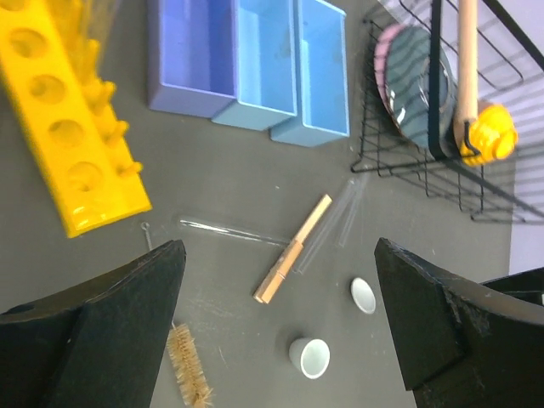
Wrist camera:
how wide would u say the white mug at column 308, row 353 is roughly 5.0 cm
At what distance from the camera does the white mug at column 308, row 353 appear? roughly 40.8 cm
